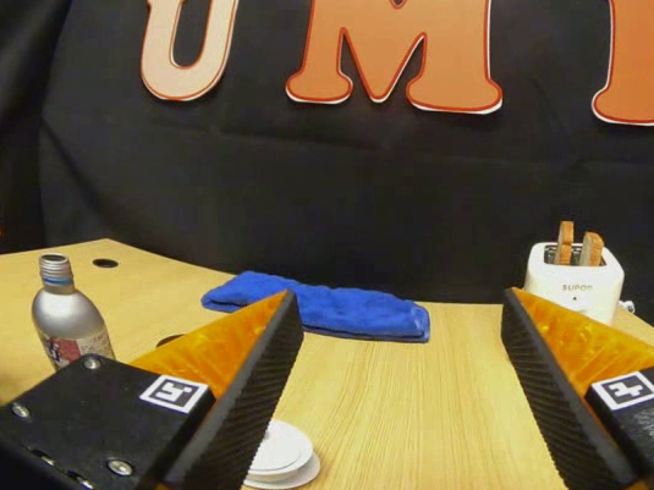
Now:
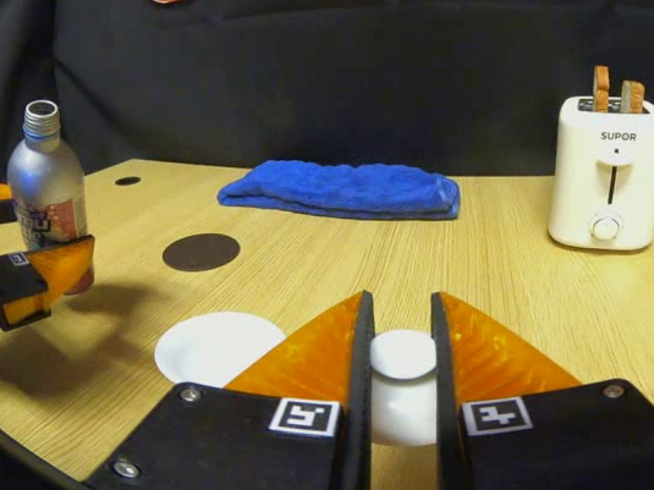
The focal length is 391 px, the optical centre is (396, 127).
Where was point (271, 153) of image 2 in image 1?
[250, 263]
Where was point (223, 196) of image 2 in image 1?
[207, 300]
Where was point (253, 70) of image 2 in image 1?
[243, 184]
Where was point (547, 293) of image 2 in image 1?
[508, 410]
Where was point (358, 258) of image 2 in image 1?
[341, 373]
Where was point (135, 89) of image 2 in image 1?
[120, 175]
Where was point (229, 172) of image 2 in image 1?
[210, 275]
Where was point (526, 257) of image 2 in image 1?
[489, 380]
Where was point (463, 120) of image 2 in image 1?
[436, 253]
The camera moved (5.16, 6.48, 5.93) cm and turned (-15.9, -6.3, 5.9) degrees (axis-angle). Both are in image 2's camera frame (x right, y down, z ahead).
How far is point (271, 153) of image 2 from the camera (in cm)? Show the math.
Match in image 1: (250, 263)
Lens distortion: too large to triangulate
Estimated depth ≈ 69.6 cm
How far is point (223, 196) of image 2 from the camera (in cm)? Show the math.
Match in image 1: (207, 300)
Lens distortion: too large to triangulate
Estimated depth ≈ 56.4 cm
